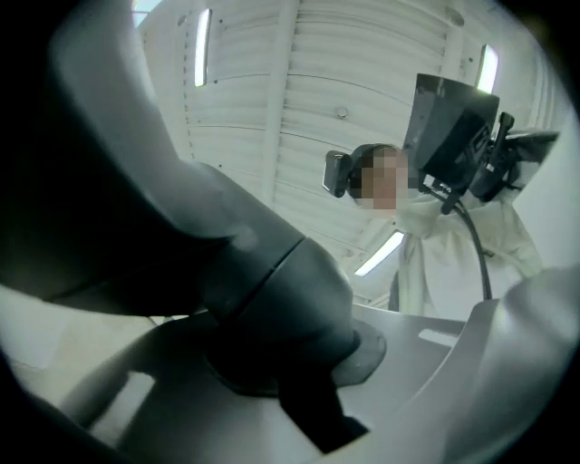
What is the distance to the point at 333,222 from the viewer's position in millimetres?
2187

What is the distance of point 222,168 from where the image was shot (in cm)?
226.6

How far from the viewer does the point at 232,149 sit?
196.3 centimetres

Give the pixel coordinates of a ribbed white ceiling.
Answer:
[300, 82]

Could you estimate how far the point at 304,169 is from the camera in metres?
1.82

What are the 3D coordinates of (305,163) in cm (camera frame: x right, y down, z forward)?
(22.8, -92.7, 175.5)

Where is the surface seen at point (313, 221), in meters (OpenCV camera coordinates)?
(0.414, -0.165, 2.345)

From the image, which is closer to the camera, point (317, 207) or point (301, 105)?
point (301, 105)

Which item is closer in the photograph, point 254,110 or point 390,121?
point 390,121

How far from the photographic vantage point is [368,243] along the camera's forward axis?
2.11m

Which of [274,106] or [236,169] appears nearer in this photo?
[274,106]

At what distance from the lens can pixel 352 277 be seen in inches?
111.11

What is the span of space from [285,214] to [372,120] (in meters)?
1.92

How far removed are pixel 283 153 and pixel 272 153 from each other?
0.15 meters

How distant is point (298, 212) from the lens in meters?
2.34

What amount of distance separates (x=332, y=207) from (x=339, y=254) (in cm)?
100.3

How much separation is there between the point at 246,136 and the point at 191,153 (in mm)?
1514

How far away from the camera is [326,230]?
235.1 centimetres
